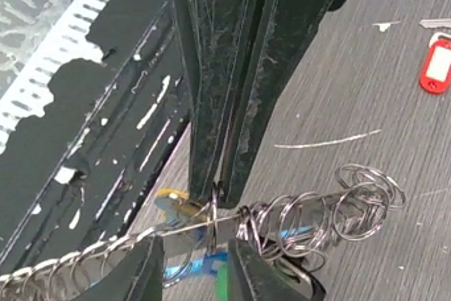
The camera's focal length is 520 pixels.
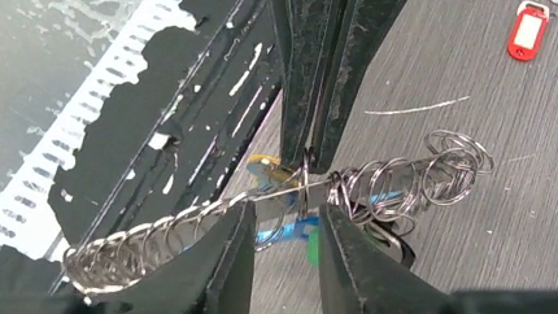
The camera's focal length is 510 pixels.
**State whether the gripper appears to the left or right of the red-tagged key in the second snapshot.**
left

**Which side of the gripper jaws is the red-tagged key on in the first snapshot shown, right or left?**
right

